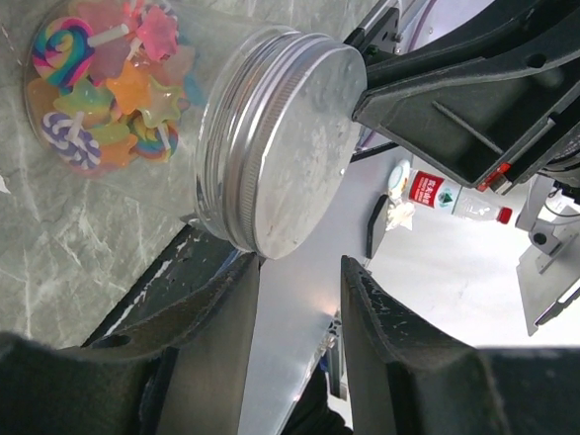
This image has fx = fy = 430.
Quick one: depth of the metal lid located at (303, 142)?
[A] 14.5 cm [B] 30.5 cm
A
farther from camera: the spot at pixel (216, 104) than the spot at pixel (500, 33)?
[A] Yes [B] No
B
For the spot at pixel (536, 193) and the spot at pixel (503, 315), whose distance to the camera is larger?
[A] the spot at pixel (503, 315) [B] the spot at pixel (536, 193)
A
How far away from the viewer does the spot at pixel (14, 103) sit?
[A] 63.5 cm [B] 40.7 cm [C] 26.1 cm [D] 16.7 cm
D
Find the distance between the spot at pixel (40, 98) and the camera.
[A] 16.6 cm [B] 10.5 cm
A
Tell me how far it is between the spot at pixel (40, 98) and the metal lid located at (303, 142).
[A] 10.4 cm [B] 31.3 cm [C] 54.4 cm [D] 18.0 cm
A
For this image, determine the depth of the spot at pixel (152, 273).
[A] 6.8 cm [B] 13.8 cm [C] 56.1 cm [D] 27.8 cm
D
